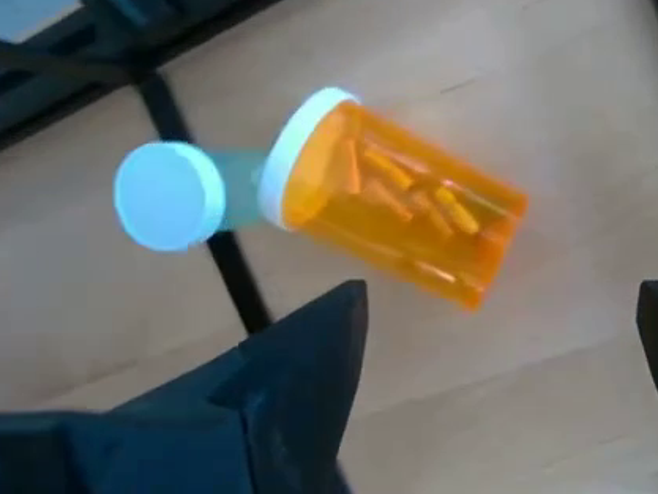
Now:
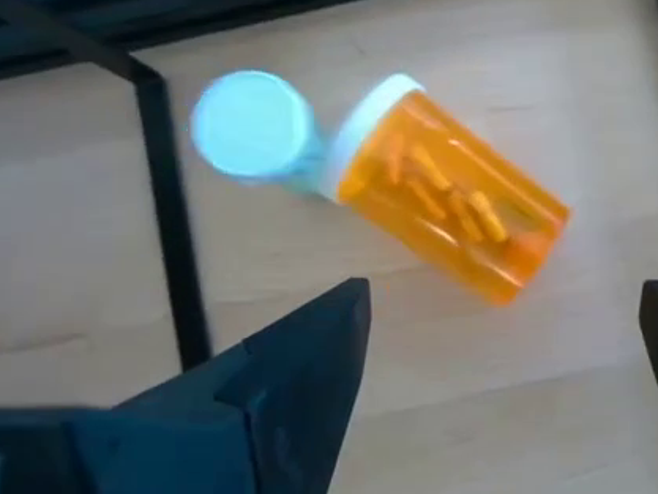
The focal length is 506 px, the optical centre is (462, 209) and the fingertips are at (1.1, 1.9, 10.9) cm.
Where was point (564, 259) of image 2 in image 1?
[539, 238]
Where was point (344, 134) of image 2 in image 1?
[273, 165]
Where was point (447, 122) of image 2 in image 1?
[381, 128]
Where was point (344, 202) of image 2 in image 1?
[296, 229]
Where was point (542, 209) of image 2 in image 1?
[490, 204]
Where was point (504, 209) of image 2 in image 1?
[462, 203]
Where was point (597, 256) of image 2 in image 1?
[576, 231]
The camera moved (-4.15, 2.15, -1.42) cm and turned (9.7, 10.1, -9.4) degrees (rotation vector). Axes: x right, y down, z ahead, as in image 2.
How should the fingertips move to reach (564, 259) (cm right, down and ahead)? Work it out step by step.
Match in image 1: (539, 238)
Lens distortion: small
Without the rotation = (539, 238) rotated by (-9.7, -10.1, 9.4) degrees = (437, 330)
Shift in x = 437 - 564 = -127 px
Pixels from centre = 437 - 462 = -25 px
Depth = (focal length × move right - pixels from centre × move ahead) / shift = (506 × (-4.15) - (-25) × (-1.42)) / (-127) = (-2099.9 - 35.5) / (-127) = -2135.4 / (-127) = 16.8 cm
Right of the camera = (x - centre x) × depth / focal length = (564 - 462) × 16.8 / 506 = 3.4 cm
Down from the camera = (y - centre y) × depth / focal length = (259 - 209) × 16.8 / 506 = 1.7 cm
From the fingertips = (right, down, depth) - fingertips = (3.4, 1.7, 16.8) - (1.1, 1.9, 10.9) = (2.3, -0.2, 5.9) cm
Between the fingers? no
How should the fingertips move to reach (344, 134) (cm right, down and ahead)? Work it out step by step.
Match in image 1: (273, 165)
Lens distortion: small
Without the rotation = (273, 165) rotated by (-9.7, -10.1, 9.4) degrees = (168, 210)
Shift in x = 168 - 344 = -176 px
Pixels from centre = 168 - 462 = -294 px
Depth = (focal length × move right - pixels from centre × move ahead) / shift = (506 × (-4.15) - (-294) × (-1.42)) / (-176) = (-2099.9 - 417.48) / (-176) = -2517.38 / (-176) = 14.3 cm
Right of the camera = (x - centre x) × depth / focal length = (344 - 462) × 14.3 / 506 = -3.3 cm
Down from the camera = (y - centre y) × depth / focal length = (134 - 209) × 14.3 / 506 = -2.1 cm
From the fingertips = (right, down, depth) - fingertips = (-3.3, -2.1, 14.3) - (1.1, 1.9, 10.9) = (-4.4, -4.0, 3.4) cm
Between the fingers? no
